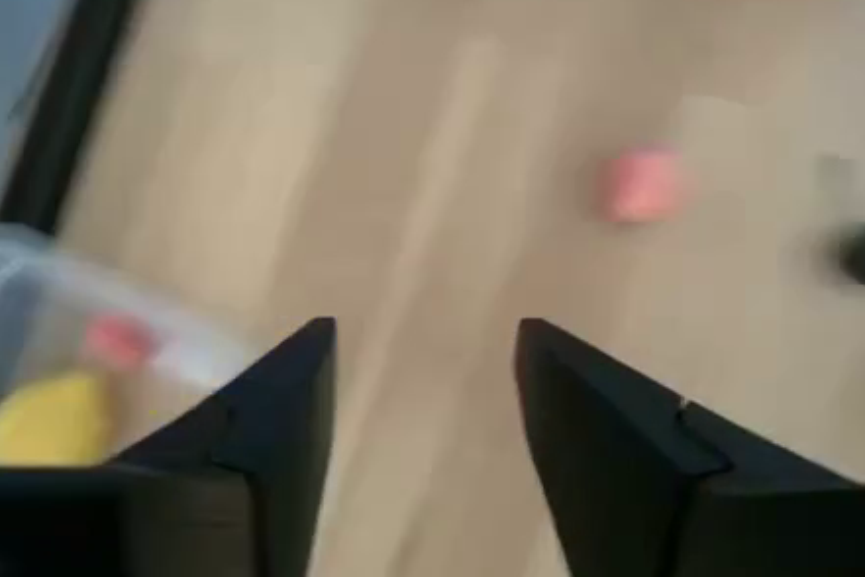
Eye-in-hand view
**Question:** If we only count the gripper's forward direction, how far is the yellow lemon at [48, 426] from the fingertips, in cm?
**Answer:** Along the gripper's pointing direction, the yellow lemon at [48, 426] lies ahead of the fingertips by 11.6 centimeters.

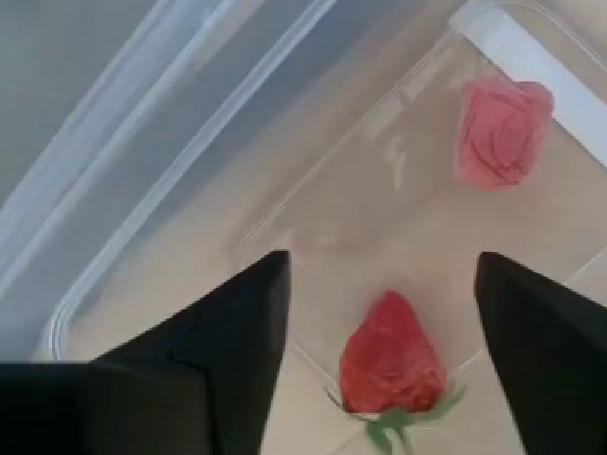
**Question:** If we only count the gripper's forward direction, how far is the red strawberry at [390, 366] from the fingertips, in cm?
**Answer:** Along the gripper's pointing direction, the red strawberry at [390, 366] lies ahead of the fingertips by 2.4 centimeters.

